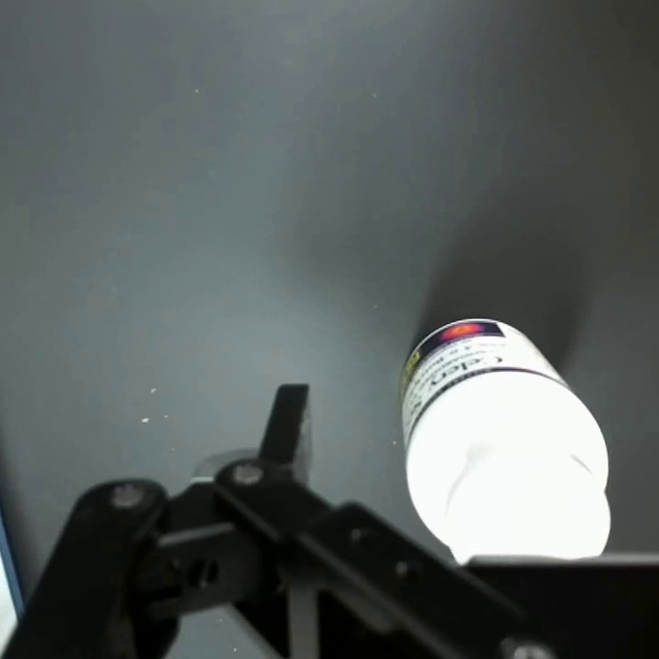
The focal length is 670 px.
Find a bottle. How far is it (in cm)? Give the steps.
Position in the image: (502, 433)
Edge pixels: (406, 447), (600, 432)
Apparent size = √((600 - 406)² + (447 - 432)²) = 195 px
Real size ≈ 5.2 cm
Depth = focal length · real size / apparent size = 670 · 5.2 / 195 = 17.9 cm
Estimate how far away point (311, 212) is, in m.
0.242
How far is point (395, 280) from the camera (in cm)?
24.8
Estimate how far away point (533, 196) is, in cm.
23.9
